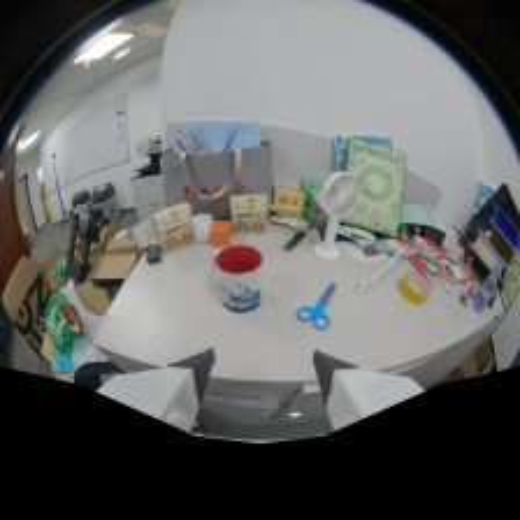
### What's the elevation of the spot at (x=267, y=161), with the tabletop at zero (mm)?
Its height is 197 mm.

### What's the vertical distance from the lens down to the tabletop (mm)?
It's 295 mm up.

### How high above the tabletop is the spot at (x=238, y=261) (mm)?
It's 62 mm up.

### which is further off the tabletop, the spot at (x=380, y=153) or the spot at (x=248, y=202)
The spot at (x=380, y=153) is higher.

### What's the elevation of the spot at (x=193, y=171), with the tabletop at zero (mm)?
It's 186 mm up.

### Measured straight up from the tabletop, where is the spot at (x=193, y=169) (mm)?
Its height is 192 mm.

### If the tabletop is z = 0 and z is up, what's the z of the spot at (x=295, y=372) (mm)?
Its height is 0 mm.

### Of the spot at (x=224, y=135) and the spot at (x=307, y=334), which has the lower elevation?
The spot at (x=307, y=334) is lower.

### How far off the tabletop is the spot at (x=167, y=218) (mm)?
It's 100 mm up.

